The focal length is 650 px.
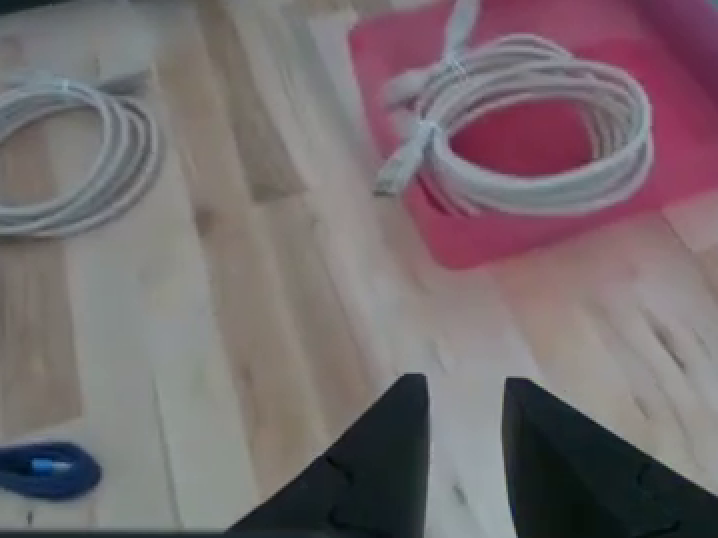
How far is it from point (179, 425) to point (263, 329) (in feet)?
0.247

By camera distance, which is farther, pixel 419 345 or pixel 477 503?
pixel 419 345

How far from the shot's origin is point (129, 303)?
43.1cm

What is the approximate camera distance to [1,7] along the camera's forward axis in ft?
1.973

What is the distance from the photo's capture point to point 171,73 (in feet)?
1.803

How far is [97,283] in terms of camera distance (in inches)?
17.37

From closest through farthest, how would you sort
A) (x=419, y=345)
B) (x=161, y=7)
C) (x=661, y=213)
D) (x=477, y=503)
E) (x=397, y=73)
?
1. (x=477, y=503)
2. (x=419, y=345)
3. (x=661, y=213)
4. (x=397, y=73)
5. (x=161, y=7)

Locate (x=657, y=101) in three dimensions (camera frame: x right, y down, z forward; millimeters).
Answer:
(232, -131, 495)

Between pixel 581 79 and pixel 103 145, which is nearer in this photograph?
pixel 581 79

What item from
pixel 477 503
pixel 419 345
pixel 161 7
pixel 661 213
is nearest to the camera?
pixel 477 503

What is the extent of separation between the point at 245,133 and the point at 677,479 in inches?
18.66

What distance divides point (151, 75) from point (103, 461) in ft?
1.050

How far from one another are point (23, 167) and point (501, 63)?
1.176 ft

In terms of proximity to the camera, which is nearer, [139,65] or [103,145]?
[103,145]

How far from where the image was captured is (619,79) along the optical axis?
0.386 metres

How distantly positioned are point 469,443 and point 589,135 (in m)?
0.255

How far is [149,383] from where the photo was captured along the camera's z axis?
0.399m

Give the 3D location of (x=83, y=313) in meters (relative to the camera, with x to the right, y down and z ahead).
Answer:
(-0.176, 0.029, 0.429)

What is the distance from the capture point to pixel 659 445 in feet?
1.156

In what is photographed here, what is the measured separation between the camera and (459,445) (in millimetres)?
362

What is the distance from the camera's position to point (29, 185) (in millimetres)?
494

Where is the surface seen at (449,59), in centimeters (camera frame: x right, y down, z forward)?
(6.3, -14.5, 45.3)

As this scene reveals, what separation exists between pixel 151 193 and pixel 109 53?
16.6 cm
